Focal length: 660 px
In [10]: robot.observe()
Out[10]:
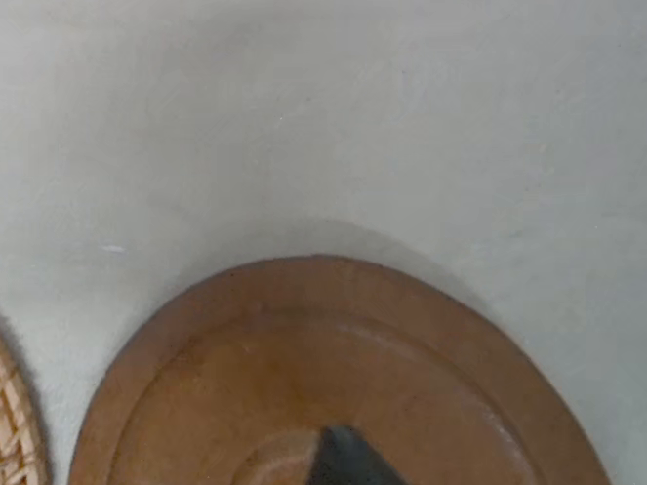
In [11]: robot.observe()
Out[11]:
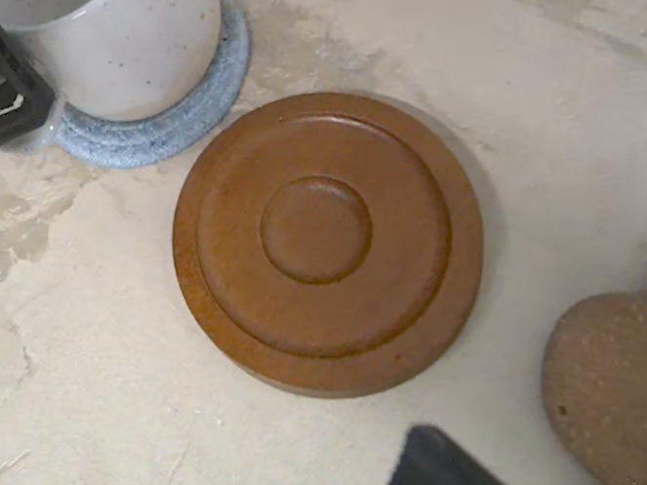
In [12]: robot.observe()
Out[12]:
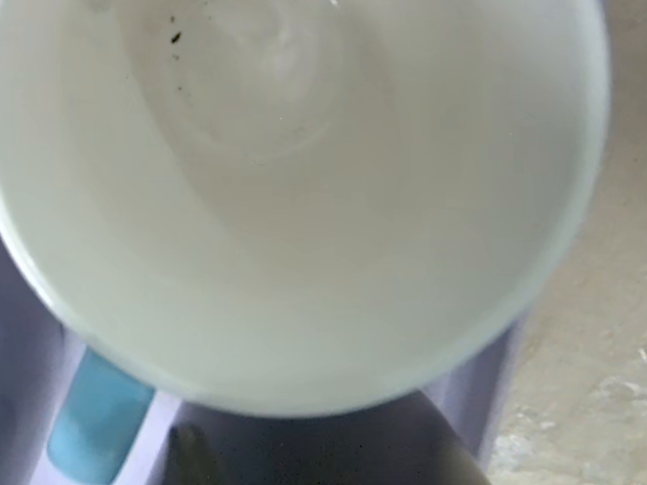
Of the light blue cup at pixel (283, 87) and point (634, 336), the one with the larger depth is point (634, 336).
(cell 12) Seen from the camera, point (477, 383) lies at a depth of 21 centimetres.
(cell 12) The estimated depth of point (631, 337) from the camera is 22 centimetres.
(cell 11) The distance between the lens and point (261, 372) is 25 centimetres.
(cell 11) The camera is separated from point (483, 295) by 26 centimetres.
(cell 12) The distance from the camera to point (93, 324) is 10 centimetres.
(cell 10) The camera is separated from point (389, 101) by 17 centimetres.
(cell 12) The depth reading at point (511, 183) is 10 centimetres.
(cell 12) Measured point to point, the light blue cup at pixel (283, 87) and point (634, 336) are 11 centimetres apart.
